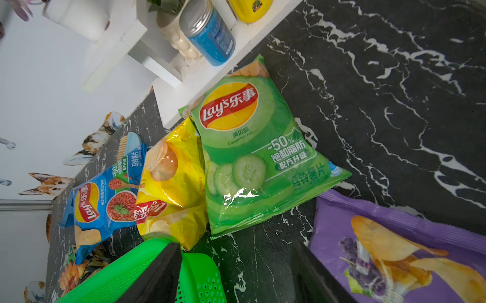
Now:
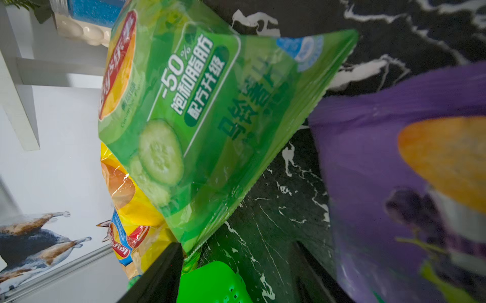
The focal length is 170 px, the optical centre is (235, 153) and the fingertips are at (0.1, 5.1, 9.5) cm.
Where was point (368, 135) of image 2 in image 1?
[342, 212]
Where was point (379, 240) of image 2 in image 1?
[332, 257]
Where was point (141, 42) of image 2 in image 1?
[260, 113]
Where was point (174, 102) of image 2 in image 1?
[274, 155]
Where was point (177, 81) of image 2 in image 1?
[280, 148]
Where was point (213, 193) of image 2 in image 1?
[263, 205]
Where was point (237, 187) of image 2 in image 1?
[277, 208]
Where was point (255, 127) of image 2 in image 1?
[303, 186]
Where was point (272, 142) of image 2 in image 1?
[304, 195]
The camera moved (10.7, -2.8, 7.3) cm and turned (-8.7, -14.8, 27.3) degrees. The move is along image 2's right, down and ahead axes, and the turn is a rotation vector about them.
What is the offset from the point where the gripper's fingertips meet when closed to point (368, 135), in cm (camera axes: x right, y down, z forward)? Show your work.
In image 1: (342, 212)
Lens distortion: small
Corrected for the turn = (342, 212) rotated by (8.7, 14.8, -27.3) degrees = (427, 117)
Disparity in x = 427 - 368 = 59 px
Pixels from centre = 427 - 235 = 192 px
Depth = (focal length × move right - pixels from centre × move ahead) / disparity = (170 × 10.7 - 192 × 7.3) / 59 = (1819 - 1401.6) / 59 = 417.4 / 59 = 7.1 cm
Right of the camera = (x - centre x) × depth / focal length = (368 - 235) × 7.1 / 170 = 5.6 cm
Down from the camera = (y - centre y) × depth / focal length = (135 - 153) × 7.1 / 170 = -0.8 cm
From the fingertips = (right, down, depth) - fingertips = (5.6, -0.8, 7.1) - (0.1, 5.1, 9.5) = (5.5, -5.9, -2.4) cm
Would the fingertips close on that exact spot? no
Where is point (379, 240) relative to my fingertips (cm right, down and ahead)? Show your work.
In image 1: (332, 257)
Lens distortion: small, but non-square pixels can throw off triangulation
Depth by eye ≈ 7.8 cm
Right of the camera ≈ 6.6 cm
Down from the camera ≈ 3.7 cm
From the fingertips = (right, down, depth) - fingertips = (6.6, 3.7, 7.8) - (0.1, 5.1, 9.5) = (6.5, -1.4, -1.7) cm
Would the fingertips close on that exact spot? no
